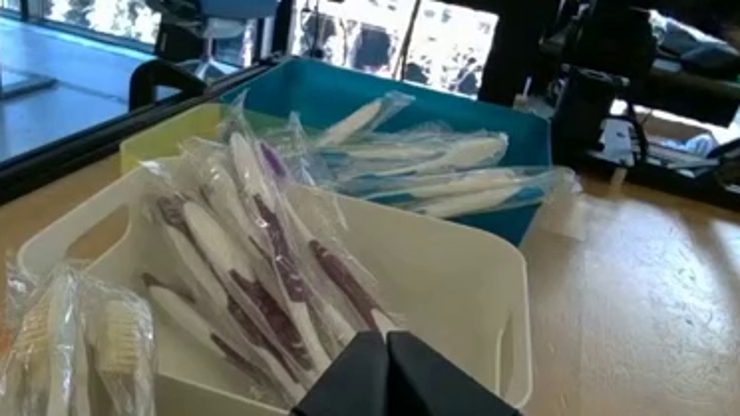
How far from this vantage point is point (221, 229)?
12.29 inches

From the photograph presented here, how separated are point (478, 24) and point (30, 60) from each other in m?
3.156

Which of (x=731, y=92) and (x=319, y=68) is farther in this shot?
(x=731, y=92)

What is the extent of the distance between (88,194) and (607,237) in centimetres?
42.6

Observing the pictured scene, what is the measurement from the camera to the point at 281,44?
2.434m

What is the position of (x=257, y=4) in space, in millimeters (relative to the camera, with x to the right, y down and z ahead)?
(-427, -756, 2426)

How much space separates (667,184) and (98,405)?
2.132 feet

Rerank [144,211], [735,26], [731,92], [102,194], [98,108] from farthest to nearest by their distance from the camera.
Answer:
[98,108] > [731,92] > [735,26] > [144,211] > [102,194]

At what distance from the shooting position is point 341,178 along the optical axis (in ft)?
1.313

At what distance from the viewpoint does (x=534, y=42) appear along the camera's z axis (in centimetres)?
109.2

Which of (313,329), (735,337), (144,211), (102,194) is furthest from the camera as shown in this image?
(735,337)

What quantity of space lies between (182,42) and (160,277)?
3.380 metres

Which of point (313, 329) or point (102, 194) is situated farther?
point (102, 194)

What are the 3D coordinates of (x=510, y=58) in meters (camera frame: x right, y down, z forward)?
(0.230, -0.247, 1.112)

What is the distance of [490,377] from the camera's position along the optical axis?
0.953 feet

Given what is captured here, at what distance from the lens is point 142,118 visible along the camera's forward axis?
0.559 metres

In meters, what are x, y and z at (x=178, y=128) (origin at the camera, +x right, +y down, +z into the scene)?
(-0.132, -0.054, 0.434)

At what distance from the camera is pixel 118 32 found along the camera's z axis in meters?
3.765

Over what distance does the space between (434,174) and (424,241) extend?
7.3cm

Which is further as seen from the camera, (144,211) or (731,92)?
(731,92)

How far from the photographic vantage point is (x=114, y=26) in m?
3.760

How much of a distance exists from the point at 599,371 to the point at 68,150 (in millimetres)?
400

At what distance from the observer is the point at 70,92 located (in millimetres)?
3205
